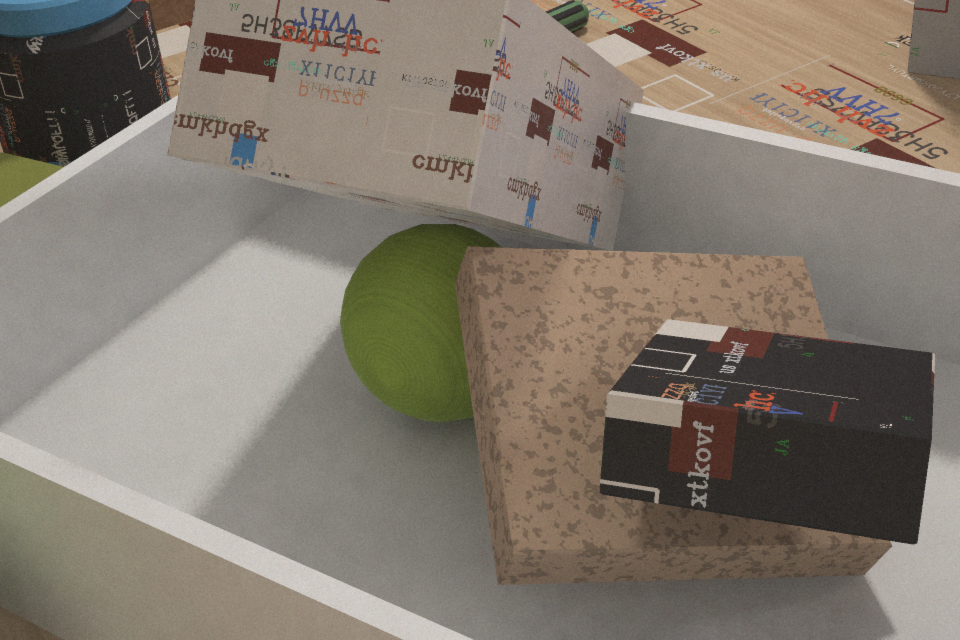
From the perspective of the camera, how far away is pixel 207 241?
24.31 inches

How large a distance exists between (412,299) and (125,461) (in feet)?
0.41

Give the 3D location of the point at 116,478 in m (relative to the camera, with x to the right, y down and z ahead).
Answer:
(-0.126, 0.055, 0.514)

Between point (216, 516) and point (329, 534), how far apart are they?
4.1 centimetres

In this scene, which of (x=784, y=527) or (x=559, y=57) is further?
(x=559, y=57)

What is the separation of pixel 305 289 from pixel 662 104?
213 millimetres

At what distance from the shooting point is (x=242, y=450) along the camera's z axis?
0.52m

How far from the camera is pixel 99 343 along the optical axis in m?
0.58

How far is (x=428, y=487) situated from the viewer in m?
0.50

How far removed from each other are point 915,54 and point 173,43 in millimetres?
391

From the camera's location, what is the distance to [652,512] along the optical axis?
1.387ft

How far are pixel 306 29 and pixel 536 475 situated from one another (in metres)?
0.14

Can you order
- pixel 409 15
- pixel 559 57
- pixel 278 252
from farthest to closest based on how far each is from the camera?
1. pixel 278 252
2. pixel 559 57
3. pixel 409 15

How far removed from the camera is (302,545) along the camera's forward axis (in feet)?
1.58

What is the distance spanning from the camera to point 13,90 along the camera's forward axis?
2.063 feet

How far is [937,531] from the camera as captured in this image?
463 millimetres

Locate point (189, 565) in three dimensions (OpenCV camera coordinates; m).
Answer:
(-0.076, 0.064, 0.388)

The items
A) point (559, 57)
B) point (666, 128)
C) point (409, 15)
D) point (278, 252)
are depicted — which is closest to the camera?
point (409, 15)

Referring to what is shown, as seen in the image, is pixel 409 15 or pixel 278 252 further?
pixel 278 252

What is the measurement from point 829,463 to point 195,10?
0.23m

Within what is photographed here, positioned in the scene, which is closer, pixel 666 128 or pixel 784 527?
pixel 784 527

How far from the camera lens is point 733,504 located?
0.36 meters

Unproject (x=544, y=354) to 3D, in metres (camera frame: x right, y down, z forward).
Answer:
(0.019, 0.010, 0.447)
